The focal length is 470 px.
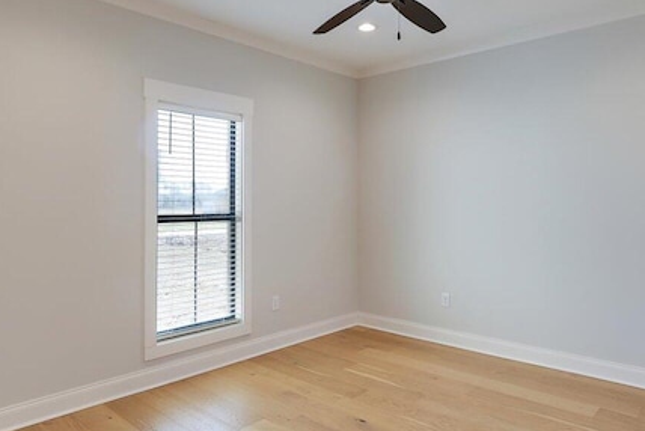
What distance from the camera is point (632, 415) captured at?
2.78 metres

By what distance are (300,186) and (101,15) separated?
80.1 inches

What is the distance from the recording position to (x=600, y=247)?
3.39 meters

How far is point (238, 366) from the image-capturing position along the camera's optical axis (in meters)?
3.74

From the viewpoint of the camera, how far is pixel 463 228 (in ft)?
13.7

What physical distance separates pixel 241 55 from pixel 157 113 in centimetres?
93

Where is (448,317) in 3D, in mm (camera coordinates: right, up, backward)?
(1157, -932, -4263)

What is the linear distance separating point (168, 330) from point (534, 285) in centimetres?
287

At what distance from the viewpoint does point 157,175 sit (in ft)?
11.2

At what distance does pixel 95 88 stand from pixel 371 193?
2694mm

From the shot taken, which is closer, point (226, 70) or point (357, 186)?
point (226, 70)

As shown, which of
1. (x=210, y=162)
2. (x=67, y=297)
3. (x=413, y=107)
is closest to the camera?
(x=67, y=297)

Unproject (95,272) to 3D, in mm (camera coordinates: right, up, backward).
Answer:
(-1452, -365, -3111)

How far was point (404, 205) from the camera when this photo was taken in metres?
4.60

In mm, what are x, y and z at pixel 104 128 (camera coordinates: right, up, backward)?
(-1408, 561, -3154)

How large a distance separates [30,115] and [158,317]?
155 cm

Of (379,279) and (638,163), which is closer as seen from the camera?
(638,163)

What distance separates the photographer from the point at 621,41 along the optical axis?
3.29m

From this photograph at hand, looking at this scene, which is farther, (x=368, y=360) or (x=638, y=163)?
(x=368, y=360)

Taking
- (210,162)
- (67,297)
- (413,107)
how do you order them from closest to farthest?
1. (67,297)
2. (210,162)
3. (413,107)

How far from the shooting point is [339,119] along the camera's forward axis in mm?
4789

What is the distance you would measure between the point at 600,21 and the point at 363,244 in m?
2.82

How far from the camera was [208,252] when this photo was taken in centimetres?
378
